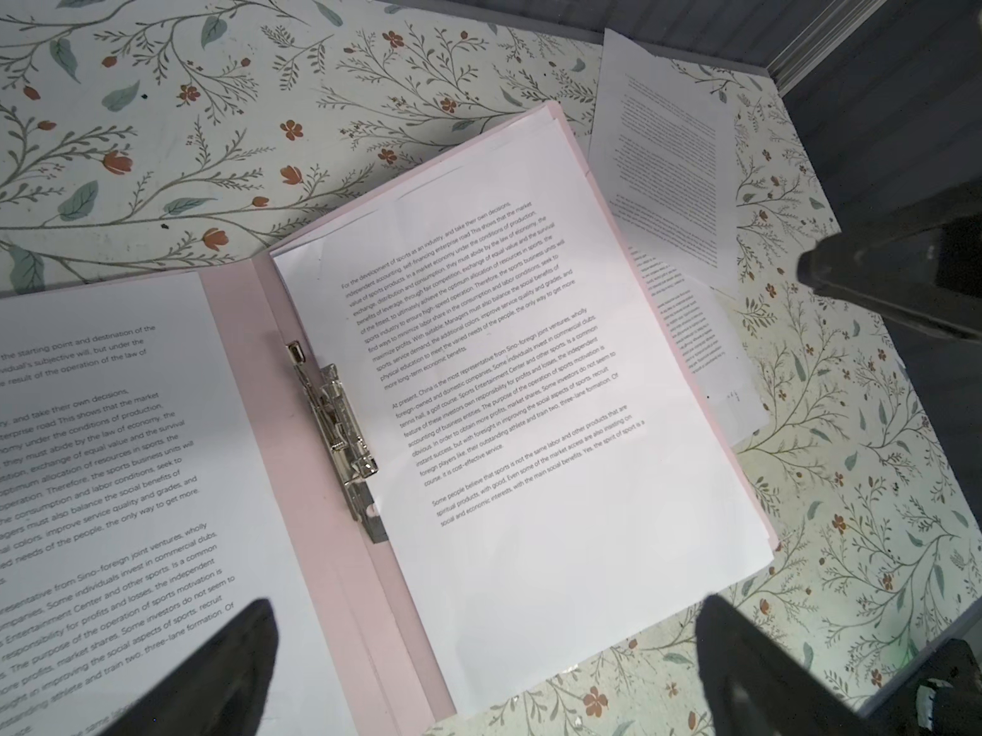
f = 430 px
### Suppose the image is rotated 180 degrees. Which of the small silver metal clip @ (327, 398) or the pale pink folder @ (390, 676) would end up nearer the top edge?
The pale pink folder.

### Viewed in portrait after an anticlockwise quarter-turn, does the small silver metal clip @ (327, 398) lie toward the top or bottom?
Bottom.

